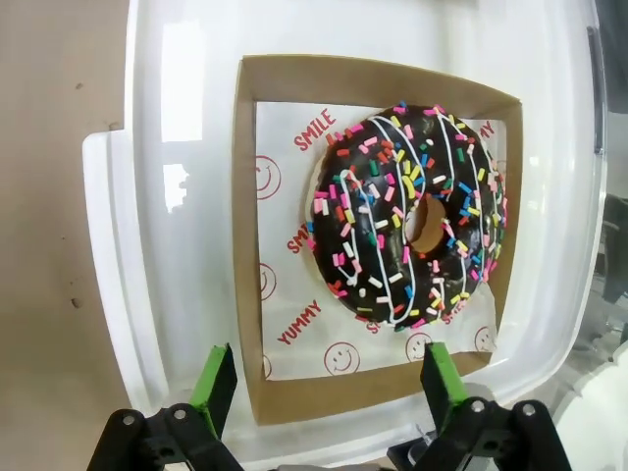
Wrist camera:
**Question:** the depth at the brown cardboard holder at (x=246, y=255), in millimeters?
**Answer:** About 138 mm.

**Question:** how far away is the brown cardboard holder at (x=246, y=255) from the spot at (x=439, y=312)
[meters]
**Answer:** About 0.082 m.

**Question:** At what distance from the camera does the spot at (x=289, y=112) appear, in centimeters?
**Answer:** About 13.5 cm.

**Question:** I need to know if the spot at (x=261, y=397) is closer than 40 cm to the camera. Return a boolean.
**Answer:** True

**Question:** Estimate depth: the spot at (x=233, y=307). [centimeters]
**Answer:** About 15.4 cm.

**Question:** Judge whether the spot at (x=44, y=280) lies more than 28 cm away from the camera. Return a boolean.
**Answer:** False

